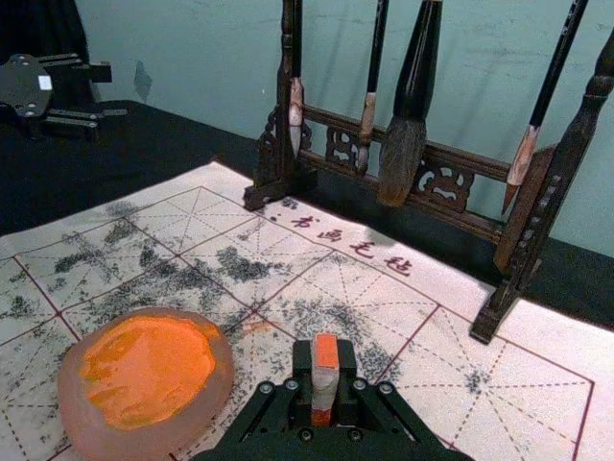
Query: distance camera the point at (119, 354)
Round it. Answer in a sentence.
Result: In camera coordinates, the point at (119, 354) has a depth of 22 centimetres.
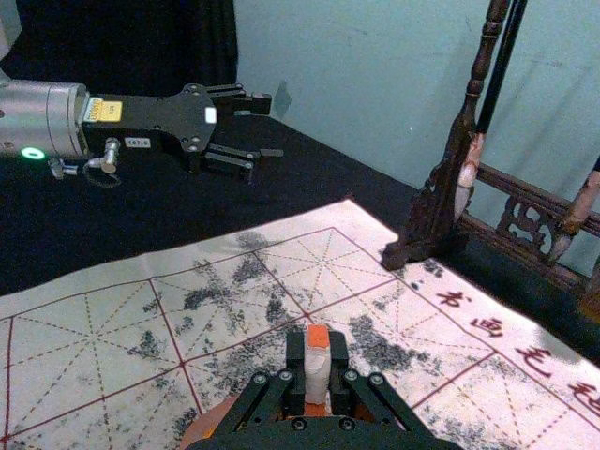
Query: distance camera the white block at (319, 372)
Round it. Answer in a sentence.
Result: In camera coordinates, the white block at (319, 372) has a depth of 14 centimetres.
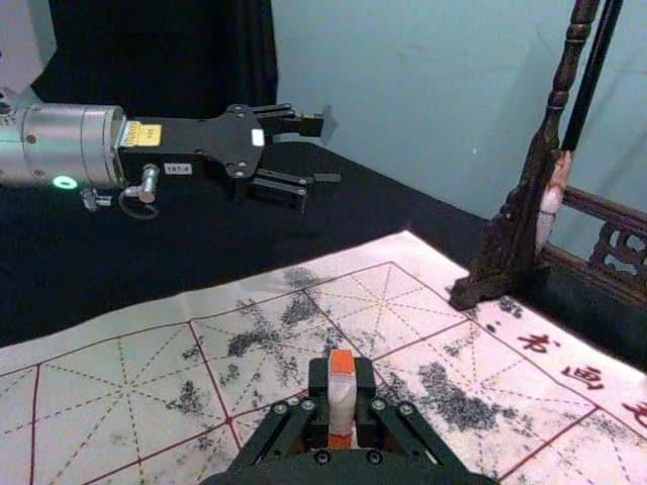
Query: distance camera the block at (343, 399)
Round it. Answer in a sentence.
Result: In camera coordinates, the block at (343, 399) has a depth of 14 centimetres.
